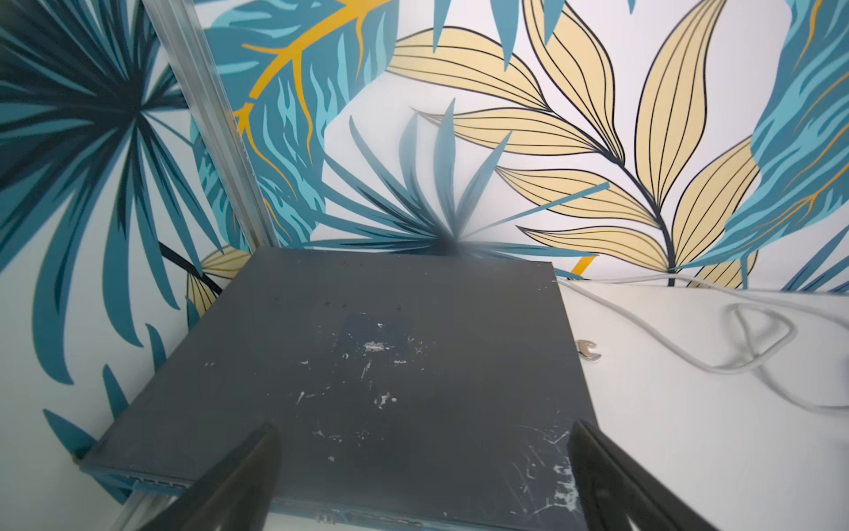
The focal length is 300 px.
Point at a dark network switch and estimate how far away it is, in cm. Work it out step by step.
Position in the image: (368, 367)
Opposite edges: (150, 381), (590, 399)
Span in the image = sqrt((590 - 150)^2 + (399 - 381)^2) = 440 px
Real span ≈ 43.3 cm
Distance from the camera = focal length * real span / span in the image = 300 * 43.3 / 440 = 29.5 cm
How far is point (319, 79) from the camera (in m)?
0.363
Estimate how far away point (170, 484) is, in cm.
24.9
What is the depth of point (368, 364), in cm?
30.7
